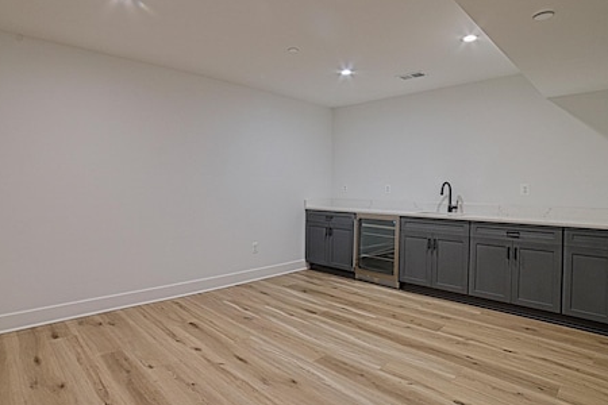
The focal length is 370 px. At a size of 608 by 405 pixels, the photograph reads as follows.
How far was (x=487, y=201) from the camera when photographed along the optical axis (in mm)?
4473

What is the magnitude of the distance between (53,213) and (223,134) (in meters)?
2.01

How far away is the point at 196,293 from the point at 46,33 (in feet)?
9.53

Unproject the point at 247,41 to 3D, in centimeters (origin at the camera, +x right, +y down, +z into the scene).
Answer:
(-49, -139, 308)

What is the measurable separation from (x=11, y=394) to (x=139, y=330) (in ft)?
3.47

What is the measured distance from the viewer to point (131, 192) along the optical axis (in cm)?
358

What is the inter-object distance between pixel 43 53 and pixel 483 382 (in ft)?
13.8

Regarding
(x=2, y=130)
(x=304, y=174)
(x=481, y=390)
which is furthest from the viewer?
(x=304, y=174)

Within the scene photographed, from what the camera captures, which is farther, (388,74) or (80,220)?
(388,74)

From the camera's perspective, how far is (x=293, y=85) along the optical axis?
4.55 metres

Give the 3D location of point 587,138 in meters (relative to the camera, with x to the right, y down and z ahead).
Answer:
(2.77, -0.64, 3.87)

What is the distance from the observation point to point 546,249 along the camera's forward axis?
3586mm

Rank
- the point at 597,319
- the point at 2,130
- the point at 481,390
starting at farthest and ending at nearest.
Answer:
the point at 597,319
the point at 2,130
the point at 481,390

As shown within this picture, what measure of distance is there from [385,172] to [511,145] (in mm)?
1547

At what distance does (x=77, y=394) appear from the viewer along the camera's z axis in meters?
2.05

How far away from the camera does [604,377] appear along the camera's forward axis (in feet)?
8.48

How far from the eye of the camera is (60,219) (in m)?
3.13

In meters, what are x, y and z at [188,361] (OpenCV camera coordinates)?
(-0.82, 1.11, 2.53)

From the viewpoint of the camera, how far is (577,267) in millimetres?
3438

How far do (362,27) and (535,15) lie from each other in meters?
1.15

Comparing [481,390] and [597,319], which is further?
[597,319]

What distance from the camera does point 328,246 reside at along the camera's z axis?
518 centimetres

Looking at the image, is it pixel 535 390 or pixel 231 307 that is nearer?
pixel 535 390
